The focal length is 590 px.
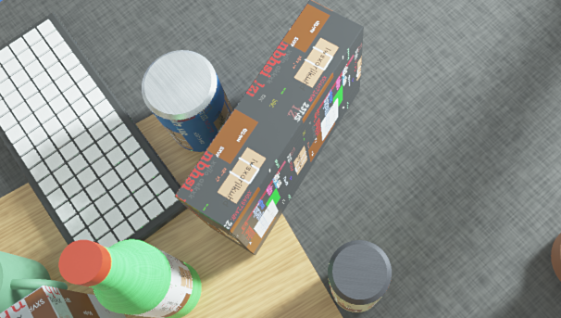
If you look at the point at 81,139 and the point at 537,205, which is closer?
the point at 537,205

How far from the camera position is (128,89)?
70.9cm

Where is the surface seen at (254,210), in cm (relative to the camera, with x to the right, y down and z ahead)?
(-2.3, 4.6, 52.9)

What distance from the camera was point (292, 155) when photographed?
55.1 centimetres

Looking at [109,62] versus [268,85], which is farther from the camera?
[109,62]

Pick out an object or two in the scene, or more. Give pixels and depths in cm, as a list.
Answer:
- can [358, 275]: 48.8 cm

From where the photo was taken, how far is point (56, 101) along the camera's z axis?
2.273ft

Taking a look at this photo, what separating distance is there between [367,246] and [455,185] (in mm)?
188

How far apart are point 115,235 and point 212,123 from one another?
159 millimetres

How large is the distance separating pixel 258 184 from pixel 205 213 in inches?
2.00

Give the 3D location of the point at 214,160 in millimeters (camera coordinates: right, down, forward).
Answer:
(-56, 1, 514)

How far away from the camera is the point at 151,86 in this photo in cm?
58.2

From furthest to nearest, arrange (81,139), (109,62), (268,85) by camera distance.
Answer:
(109,62) → (81,139) → (268,85)

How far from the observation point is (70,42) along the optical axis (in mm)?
717

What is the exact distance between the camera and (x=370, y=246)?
49.4 cm

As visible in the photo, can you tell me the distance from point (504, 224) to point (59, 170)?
48.5cm

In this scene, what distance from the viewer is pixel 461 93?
26.21 inches

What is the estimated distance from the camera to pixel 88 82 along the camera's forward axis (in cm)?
69.6
